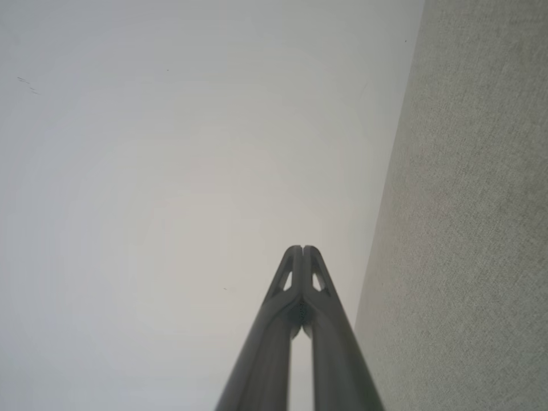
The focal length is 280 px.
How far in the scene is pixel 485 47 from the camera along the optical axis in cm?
17.5

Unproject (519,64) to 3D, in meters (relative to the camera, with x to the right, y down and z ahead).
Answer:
(0.140, -0.081, 0.144)

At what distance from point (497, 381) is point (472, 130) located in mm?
170

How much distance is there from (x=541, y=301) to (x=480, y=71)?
0.502 feet

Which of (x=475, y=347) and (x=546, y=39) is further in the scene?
(x=475, y=347)

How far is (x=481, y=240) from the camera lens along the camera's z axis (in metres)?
0.179

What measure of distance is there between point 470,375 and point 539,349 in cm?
7.5

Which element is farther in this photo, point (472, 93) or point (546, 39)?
point (472, 93)

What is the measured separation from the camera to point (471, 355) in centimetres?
18.9

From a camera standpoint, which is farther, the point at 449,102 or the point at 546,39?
the point at 449,102

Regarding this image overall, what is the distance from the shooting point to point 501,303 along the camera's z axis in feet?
0.525

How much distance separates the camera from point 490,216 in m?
0.170

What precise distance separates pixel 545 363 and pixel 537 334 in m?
0.015

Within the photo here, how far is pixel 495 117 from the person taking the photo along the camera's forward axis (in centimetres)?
16.4

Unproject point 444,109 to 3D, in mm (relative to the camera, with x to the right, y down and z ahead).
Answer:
(148, -83, 230)

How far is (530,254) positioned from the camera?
13.9 centimetres

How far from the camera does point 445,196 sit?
0.227m

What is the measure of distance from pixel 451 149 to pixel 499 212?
7.6 centimetres

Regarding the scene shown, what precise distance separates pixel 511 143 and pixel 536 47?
0.052 m

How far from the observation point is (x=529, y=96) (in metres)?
0.138

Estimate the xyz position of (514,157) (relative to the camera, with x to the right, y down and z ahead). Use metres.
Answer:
(0.140, -0.028, 0.149)
